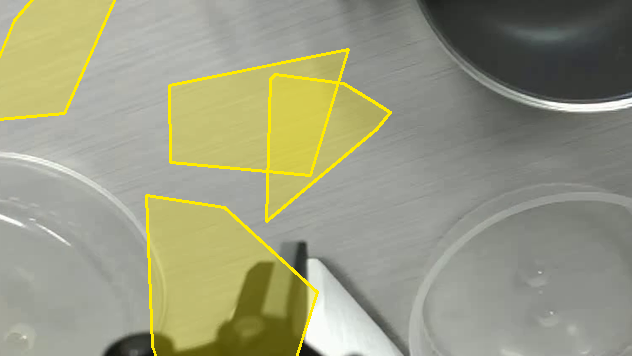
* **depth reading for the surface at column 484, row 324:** 57.9cm
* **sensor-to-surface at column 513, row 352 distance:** 58.8cm
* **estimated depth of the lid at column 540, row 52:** 44.7cm
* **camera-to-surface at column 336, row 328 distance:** 49.1cm
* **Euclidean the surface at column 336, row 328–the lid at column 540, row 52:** 26.4cm
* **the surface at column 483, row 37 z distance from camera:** 44.7cm
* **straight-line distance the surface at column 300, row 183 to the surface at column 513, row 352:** 27.1cm
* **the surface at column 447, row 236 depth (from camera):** 54.7cm
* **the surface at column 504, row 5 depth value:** 44.9cm
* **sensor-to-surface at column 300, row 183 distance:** 53.2cm
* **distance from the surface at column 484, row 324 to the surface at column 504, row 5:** 29.9cm
